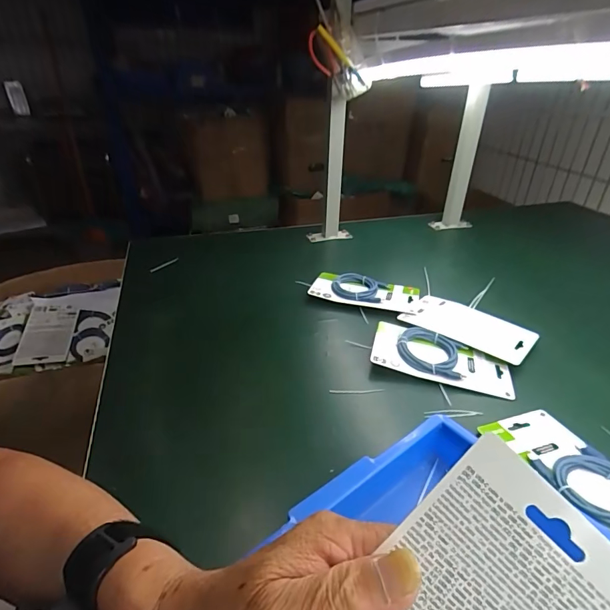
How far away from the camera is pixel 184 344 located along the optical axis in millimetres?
594

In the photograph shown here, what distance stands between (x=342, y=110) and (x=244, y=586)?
0.776 meters

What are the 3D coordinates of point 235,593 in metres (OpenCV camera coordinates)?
(-0.029, 0.121, 0.168)

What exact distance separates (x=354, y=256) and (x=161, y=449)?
0.579 metres

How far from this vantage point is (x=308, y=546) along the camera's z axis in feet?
0.583

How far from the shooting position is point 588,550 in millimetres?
171

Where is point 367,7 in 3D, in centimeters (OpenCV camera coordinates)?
(10.4, -49.8, 66.9)

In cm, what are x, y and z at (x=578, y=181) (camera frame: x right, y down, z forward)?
(125.3, -56.6, 183.0)

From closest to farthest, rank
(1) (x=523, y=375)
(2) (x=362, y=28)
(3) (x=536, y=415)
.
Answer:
(3) (x=536, y=415), (1) (x=523, y=375), (2) (x=362, y=28)

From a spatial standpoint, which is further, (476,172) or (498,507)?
(476,172)

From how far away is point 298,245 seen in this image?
918 millimetres

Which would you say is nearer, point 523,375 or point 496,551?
point 496,551

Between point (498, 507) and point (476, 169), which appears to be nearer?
point (498, 507)

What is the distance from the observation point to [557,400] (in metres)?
0.488

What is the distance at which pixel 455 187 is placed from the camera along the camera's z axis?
0.997 metres

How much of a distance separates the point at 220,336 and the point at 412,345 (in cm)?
28.2

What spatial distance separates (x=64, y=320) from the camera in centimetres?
92.4

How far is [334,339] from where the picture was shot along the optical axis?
1.939 ft

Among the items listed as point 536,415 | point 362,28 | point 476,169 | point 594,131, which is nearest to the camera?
point 536,415

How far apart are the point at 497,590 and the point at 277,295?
562 mm

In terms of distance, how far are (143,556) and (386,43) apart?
0.781 metres

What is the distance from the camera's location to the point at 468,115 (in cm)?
85.1

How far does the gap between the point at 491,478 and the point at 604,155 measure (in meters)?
2.052
